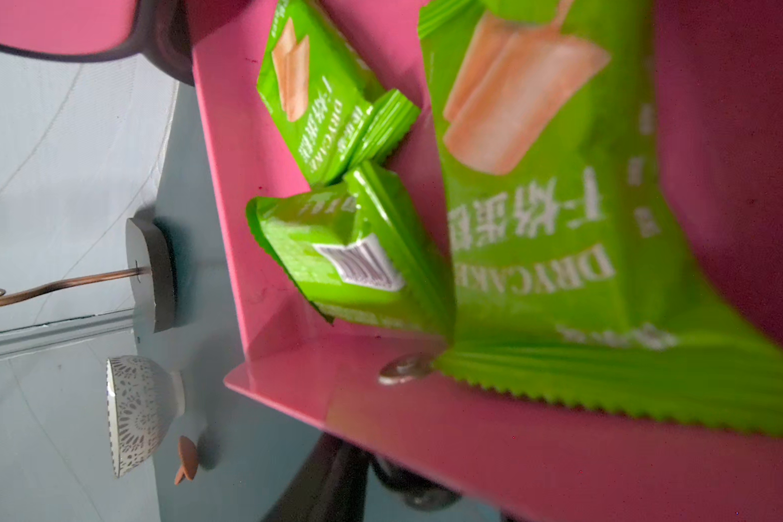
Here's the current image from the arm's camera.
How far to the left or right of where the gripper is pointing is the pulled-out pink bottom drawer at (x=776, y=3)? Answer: 5.5 centimetres to the right
